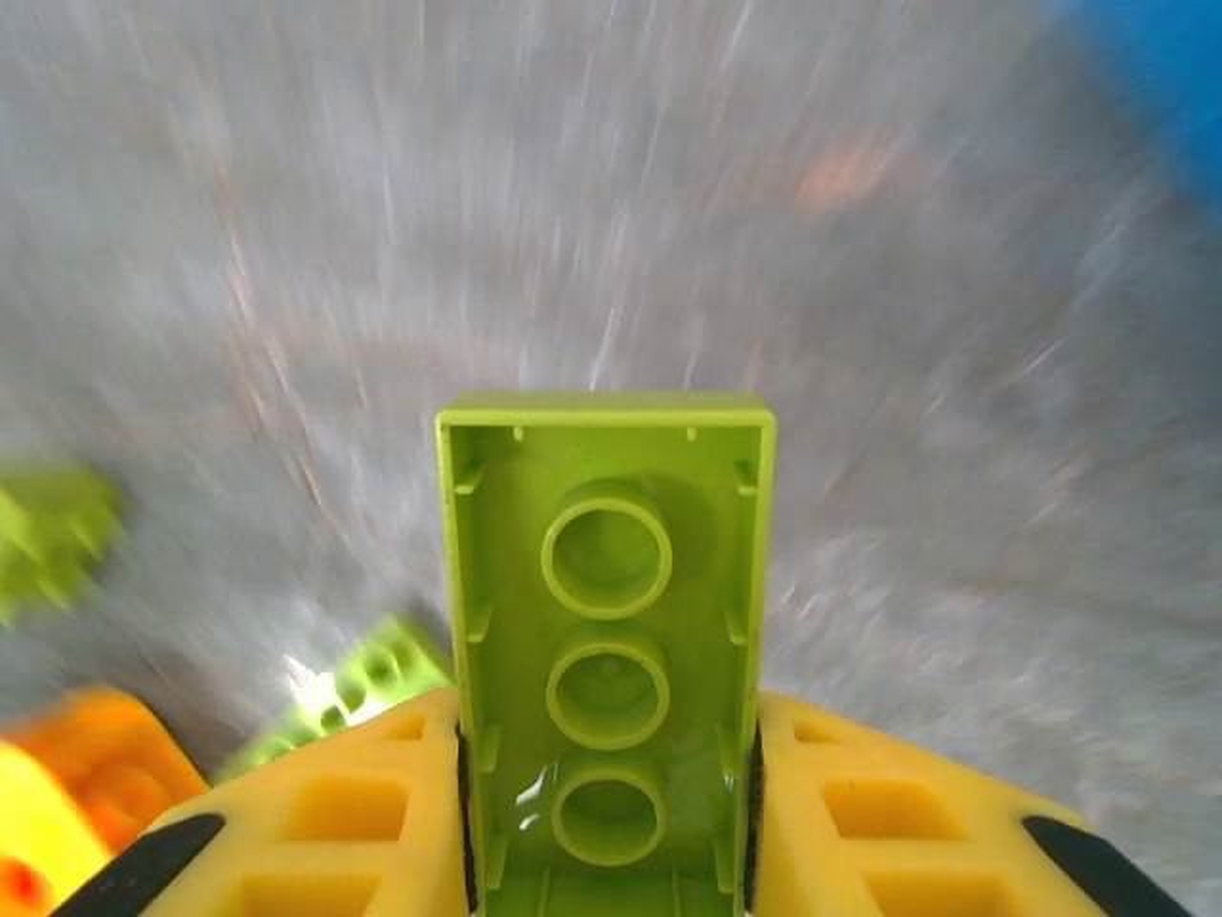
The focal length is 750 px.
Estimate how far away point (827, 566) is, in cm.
17.3
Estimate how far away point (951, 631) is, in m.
0.17
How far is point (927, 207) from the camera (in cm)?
17.1
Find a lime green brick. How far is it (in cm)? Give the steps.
Position in the image: (608, 514)
Edge pixels: (455, 655), (757, 655)
Size in the image = 757 - 455 = 302 px
Actual size ≈ 3.2 cm
Depth = focal length * actual size / size in the image = 750 * 3.2 / 302 = 7.9 cm
